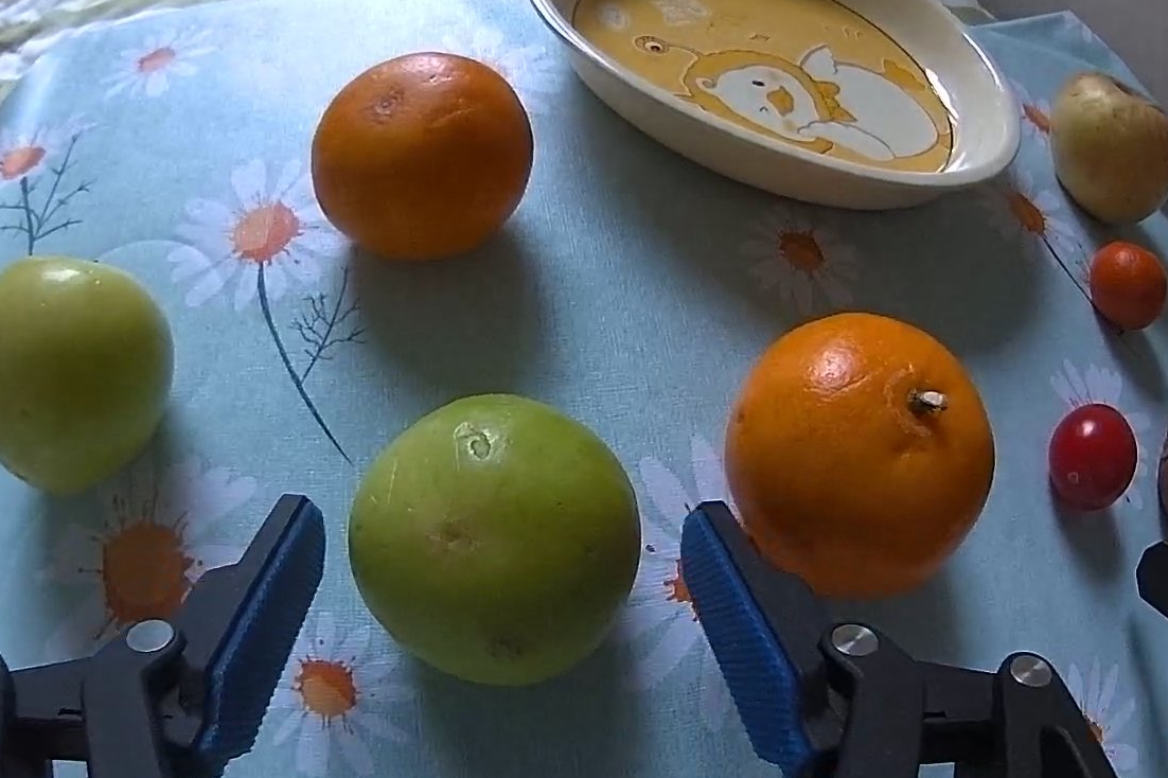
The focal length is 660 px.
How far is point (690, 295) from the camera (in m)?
0.17
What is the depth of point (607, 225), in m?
0.18
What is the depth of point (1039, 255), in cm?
18.8
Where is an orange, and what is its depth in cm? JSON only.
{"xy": [860, 435], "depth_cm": 10.2}
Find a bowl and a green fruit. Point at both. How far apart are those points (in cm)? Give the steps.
Bowl: at (777, 57), depth ≈ 22.8 cm
Green fruit: at (495, 522), depth ≈ 9.2 cm
Offset in the image plane ≈ 17.7 cm
Depth offset = 22.8 - 9.2 = 13.6 cm
Straight-line distance = √(offset in the image plane² + depth offset²) = √(17.7² + 13.6²) = 22.3 cm
